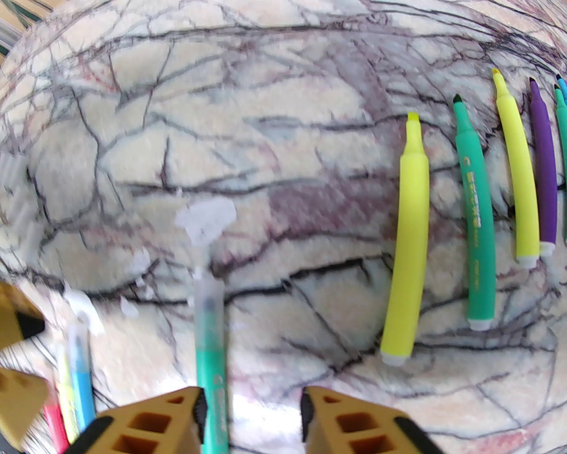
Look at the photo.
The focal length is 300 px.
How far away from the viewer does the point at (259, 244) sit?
Roughly 150 mm

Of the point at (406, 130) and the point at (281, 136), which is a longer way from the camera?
The point at (281, 136)

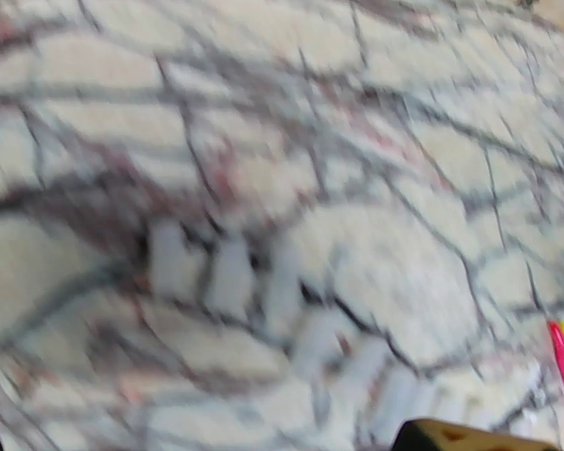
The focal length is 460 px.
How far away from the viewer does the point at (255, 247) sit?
Roughly 236 mm

